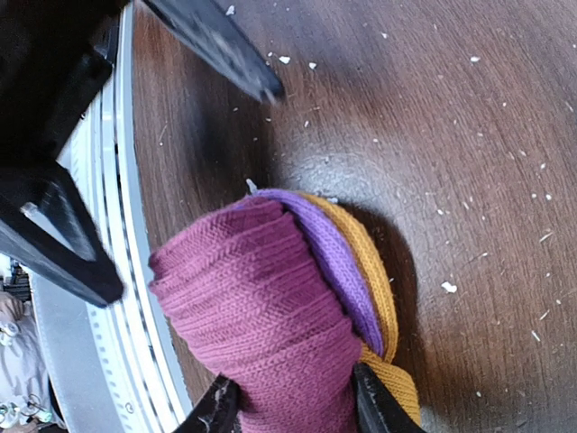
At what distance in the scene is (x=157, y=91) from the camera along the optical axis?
17.2 cm

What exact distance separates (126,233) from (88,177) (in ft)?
0.299

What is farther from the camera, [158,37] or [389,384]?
[158,37]

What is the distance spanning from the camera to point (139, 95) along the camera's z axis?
186 millimetres

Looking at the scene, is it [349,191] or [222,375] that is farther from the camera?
[349,191]

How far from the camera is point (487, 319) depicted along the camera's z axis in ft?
0.247

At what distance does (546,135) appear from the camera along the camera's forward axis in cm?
6.5

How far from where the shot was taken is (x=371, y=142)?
0.316ft

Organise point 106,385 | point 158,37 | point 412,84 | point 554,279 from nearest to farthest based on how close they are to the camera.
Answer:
point 554,279 → point 412,84 → point 158,37 → point 106,385

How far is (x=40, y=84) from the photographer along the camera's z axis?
0.263ft

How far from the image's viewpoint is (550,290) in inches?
2.54

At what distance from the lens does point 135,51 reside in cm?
19.7

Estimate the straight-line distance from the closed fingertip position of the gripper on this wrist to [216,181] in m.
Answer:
0.090

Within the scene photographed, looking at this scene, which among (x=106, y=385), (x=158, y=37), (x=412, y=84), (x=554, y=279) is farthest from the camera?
(x=106, y=385)

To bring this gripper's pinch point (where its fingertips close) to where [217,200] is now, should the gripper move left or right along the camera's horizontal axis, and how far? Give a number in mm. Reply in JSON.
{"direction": "left", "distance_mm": 36}

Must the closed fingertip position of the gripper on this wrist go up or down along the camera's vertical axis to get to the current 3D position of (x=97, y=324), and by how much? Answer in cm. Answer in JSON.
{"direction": "down", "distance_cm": 4.3}

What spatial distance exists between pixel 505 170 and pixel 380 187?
0.040m

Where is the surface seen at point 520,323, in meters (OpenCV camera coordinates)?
(0.067, 0.032, 0.069)

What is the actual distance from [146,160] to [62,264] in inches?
4.64

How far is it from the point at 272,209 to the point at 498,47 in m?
0.088

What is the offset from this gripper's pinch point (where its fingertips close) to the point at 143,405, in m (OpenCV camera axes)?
(-0.117, 0.093, 0.095)

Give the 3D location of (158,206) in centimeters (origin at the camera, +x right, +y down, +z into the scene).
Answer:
(-7.7, -0.5, 16.5)

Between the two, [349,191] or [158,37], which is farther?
[158,37]

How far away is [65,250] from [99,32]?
0.279 ft

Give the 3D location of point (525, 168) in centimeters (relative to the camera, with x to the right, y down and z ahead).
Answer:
(6.6, -1.3, 7.0)

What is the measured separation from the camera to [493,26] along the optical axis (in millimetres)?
71

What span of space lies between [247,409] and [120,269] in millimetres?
169
